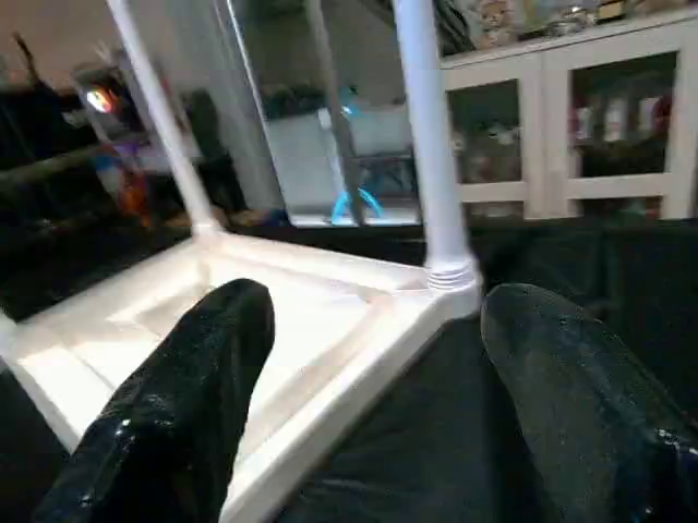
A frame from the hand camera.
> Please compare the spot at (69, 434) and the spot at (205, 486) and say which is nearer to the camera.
spot at (205, 486)
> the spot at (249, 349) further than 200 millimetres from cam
No
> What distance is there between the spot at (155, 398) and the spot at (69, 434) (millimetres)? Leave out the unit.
422
